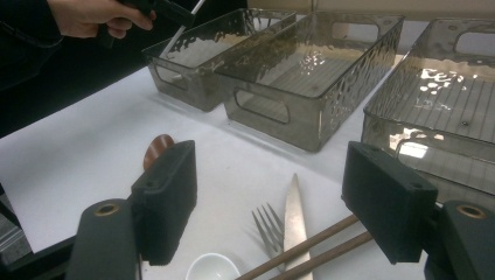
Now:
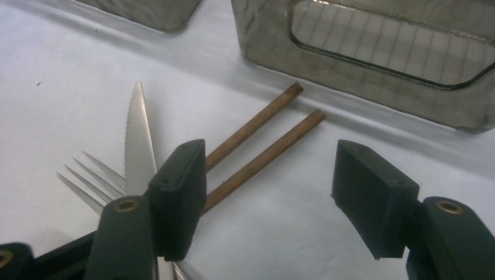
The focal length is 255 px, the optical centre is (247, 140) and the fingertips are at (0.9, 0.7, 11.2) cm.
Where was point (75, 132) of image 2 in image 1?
[247, 196]
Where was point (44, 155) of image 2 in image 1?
[228, 206]
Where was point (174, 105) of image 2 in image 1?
[312, 192]
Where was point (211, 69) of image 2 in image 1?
[337, 175]
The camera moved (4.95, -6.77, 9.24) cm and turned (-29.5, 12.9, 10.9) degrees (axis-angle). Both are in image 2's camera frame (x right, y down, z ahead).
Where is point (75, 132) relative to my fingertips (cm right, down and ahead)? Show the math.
Match in image 1: (247, 196)
Lens distortion: small
Corrected for the turn = (247, 196) rotated by (29.5, -12.9, -10.9) degrees = (185, 66)
Disparity in x = 185 − 75 = 110 px
Pixels from centre = 185 − 247 = -62 px
Depth = (focal length × move right − pixels from centre × move ahead) ÷ disparity = (255 × 4.95 − (-62) × 9.24) ÷ 110 = (1262.25 − (-572.88)) ÷ 110 = 1835.13 ÷ 110 = 16.7 cm
Right of the camera = (x − centre x) × depth ÷ focal length = (75 − 247) × 16.7 ÷ 255 = -11.3 cm
Down from the camera = (y − centre y) × depth ÷ focal length = (132 − 140) × 16.7 ÷ 255 = -0.5 cm
From the fingertips = (right, down, depth) − fingertips = (-11.3, -0.5, 16.7) − (0.9, 0.7, 11.2) = (-12.2, -1.2, 5.5) cm
Between the fingers? no
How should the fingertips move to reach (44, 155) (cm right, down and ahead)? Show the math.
Match in image 1: (228, 206)
Lens distortion: small
Corrected for the turn = (228, 206) rotated by (29.5, -12.9, -10.9) degrees = (168, 80)
Disparity in x = 168 − 44 = 124 px
Pixels from centre = 168 − 247 = -79 px
Depth = (focal length × move right − pixels from centre × move ahead) ÷ disparity = (255 × 4.95 − (-79) × 9.24) ÷ 124 = (1262.25 − (-729.96)) ÷ 124 = 1992.21 ÷ 124 = 16.1 cm
Right of the camera ≈ -13.0 cm
Down from the camera ≈ 1.0 cm
From the fingertips = (right, down, depth) − fingertips = (-13.0, 1.0, 16.1) − (0.9, 0.7, 11.2) = (-13.9, 0.3, 4.9) cm
Between the fingers? no
